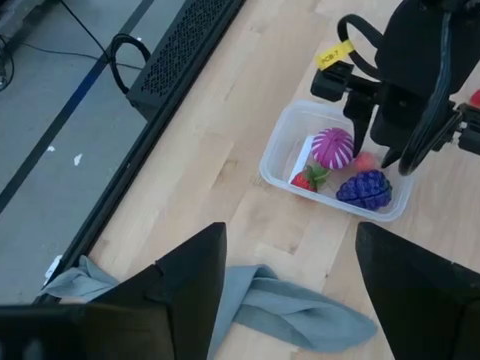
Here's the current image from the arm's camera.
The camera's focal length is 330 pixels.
approach-axis distance from the gripper tips to the striped magenta fruit located at <332, 149> ... 29.4 centimeters
the striped magenta fruit located at <332, 149> lateral offset from the jaws ... right: 7.2 centimeters
